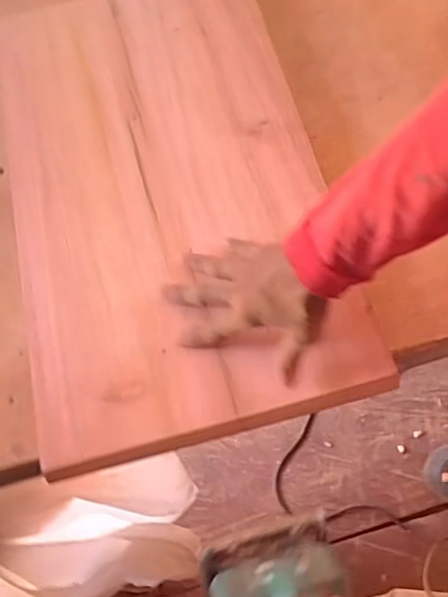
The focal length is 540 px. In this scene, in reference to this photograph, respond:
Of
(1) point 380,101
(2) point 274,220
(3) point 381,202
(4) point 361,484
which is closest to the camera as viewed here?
(3) point 381,202

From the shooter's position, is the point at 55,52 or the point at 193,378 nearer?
the point at 193,378

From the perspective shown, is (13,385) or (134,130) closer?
(13,385)

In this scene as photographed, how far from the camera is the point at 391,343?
0.540 m

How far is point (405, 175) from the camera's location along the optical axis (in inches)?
13.53

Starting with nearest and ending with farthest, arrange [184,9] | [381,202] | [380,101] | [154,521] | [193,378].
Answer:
1. [381,202]
2. [193,378]
3. [380,101]
4. [184,9]
5. [154,521]

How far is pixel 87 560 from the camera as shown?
0.756 metres

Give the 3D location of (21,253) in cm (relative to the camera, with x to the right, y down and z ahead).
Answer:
(-22.9, -5.1, 62.4)

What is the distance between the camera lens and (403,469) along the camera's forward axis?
47.91 inches

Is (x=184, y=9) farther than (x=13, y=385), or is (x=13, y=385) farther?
(x=184, y=9)

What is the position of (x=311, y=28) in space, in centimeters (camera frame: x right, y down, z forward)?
(11.6, -35.9, 72.2)

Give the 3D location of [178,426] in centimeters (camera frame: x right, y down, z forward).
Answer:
(-4.3, 12.2, 51.7)

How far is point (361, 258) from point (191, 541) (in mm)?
598

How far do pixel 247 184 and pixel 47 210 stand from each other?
0.765 feet

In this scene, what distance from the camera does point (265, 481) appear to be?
1.242m

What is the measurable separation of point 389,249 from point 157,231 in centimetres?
29.2

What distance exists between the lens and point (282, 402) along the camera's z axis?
1.674ft

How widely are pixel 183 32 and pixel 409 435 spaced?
0.977 metres

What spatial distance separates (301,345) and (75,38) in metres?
0.532

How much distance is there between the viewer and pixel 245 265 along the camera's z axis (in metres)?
0.526

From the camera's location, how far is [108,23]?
742 mm

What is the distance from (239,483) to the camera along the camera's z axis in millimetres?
1240

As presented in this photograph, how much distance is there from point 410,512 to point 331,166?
88.0cm
